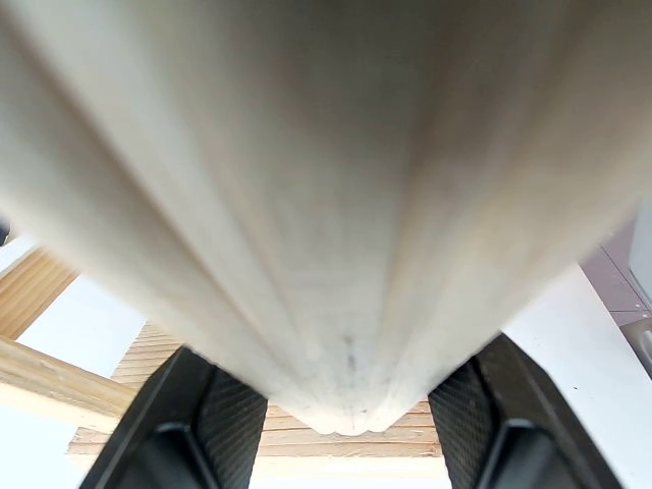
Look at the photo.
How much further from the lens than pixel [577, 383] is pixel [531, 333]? 31 mm.
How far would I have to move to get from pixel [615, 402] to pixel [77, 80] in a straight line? 268 mm.
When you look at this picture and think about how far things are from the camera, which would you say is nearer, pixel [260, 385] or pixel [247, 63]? Pixel [247, 63].
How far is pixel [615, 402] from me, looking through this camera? 184 mm.
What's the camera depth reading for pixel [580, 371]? 202 mm.
